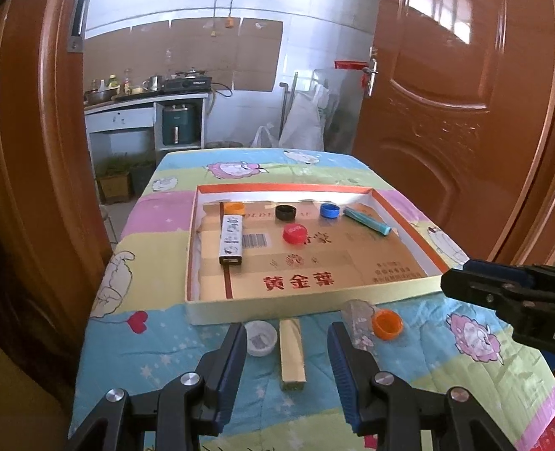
nearer item, the white cap located at (x=260, y=338) vs the red cap located at (x=293, y=234)	the white cap
the shallow cardboard tray located at (x=291, y=305) depth (from camera)	0.216 m
distance to the black cap located at (x=285, y=211) minus distance to the orange cap located at (x=387, y=324)	0.166 m
the blue cap located at (x=329, y=210) → the shallow cardboard tray located at (x=291, y=305) length	0.196 m
camera-to-pixel (x=491, y=287) distance	0.106 m
pixel (x=272, y=105) depth	1.986 m
foreground pick, the gold box located at (x=291, y=355) vs the cartoon-print cloth located at (x=157, y=263)	the gold box
Euclidean the gold box located at (x=291, y=355)–the black cap located at (x=285, y=211)	0.236 m
